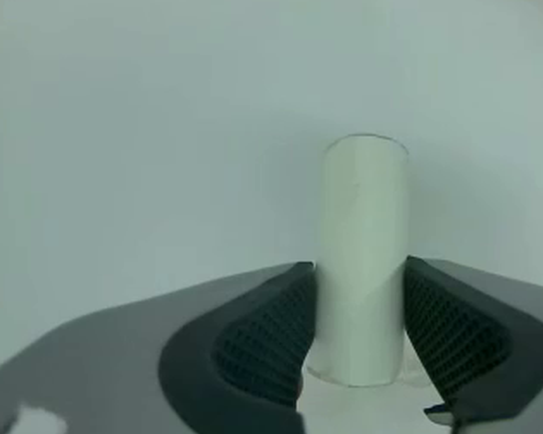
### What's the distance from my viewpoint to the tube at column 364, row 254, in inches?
4.4in

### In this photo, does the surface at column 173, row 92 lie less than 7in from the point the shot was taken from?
no

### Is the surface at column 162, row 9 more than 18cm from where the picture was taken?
yes

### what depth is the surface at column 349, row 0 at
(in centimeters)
38.3cm

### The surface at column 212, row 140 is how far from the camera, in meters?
0.363m

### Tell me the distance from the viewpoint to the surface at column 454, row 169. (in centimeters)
36.9cm

